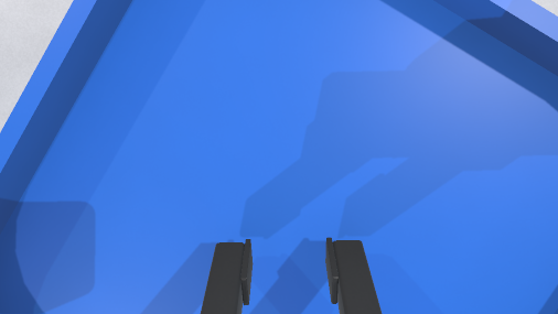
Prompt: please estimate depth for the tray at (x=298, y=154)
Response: Approx. 0.140 metres

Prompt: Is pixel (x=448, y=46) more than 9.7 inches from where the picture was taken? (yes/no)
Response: No

